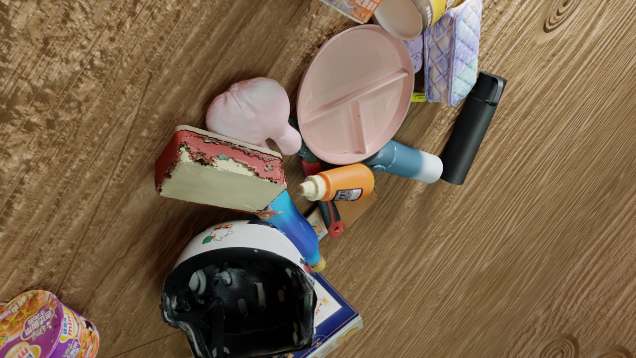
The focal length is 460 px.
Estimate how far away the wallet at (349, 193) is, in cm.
87.8
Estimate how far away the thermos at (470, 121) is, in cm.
98.3
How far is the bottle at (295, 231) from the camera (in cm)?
78.1
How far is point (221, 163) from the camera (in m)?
0.58
